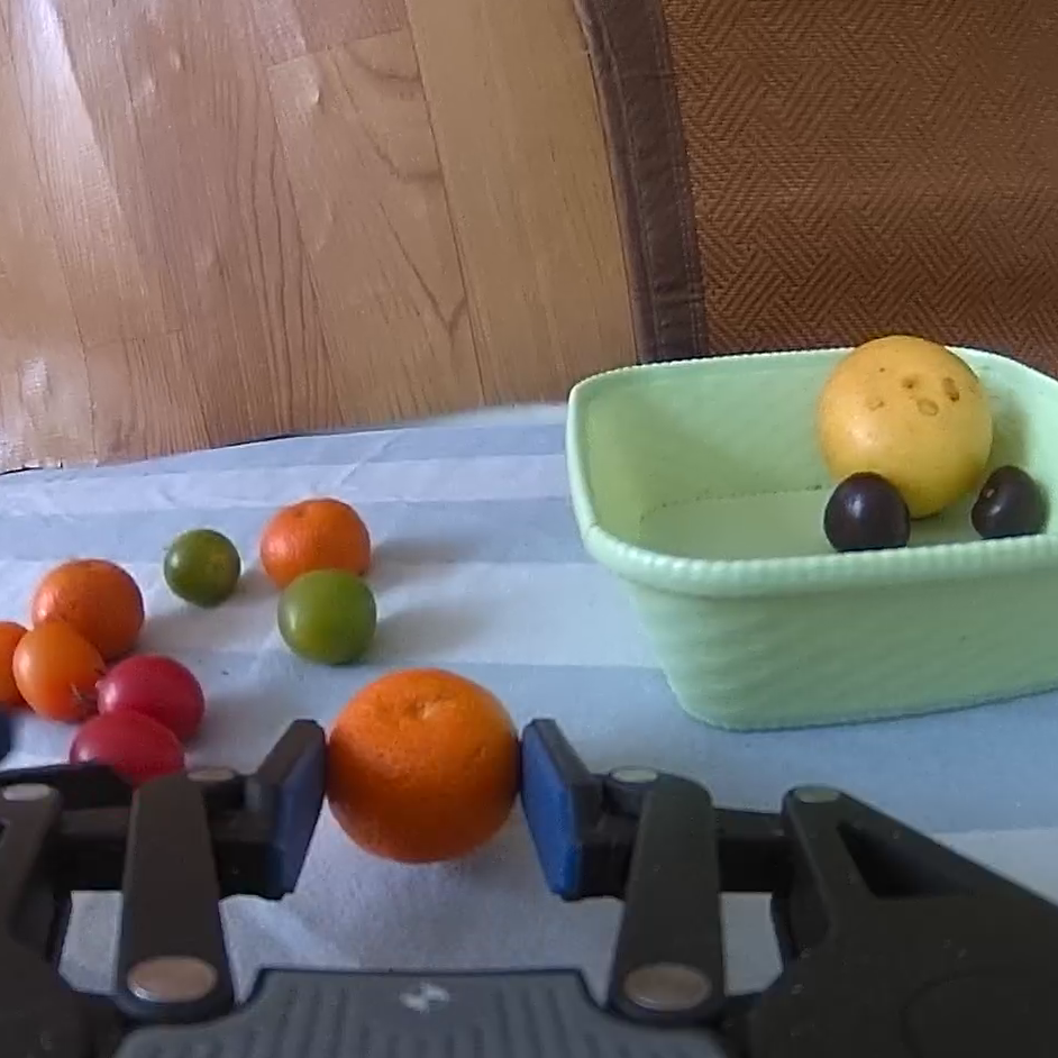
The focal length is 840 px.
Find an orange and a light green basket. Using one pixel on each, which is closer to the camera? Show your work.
Orange: at (422, 755), depth ≈ 13.2 cm
Light green basket: at (696, 476), depth ≈ 30.2 cm
Depths: 13.2 < 30.2
Answer: orange
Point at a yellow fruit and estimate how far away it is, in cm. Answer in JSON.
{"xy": [902, 410], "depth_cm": 23.2}
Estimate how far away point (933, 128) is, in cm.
32.0
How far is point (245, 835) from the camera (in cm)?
9.4
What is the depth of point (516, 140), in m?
0.399
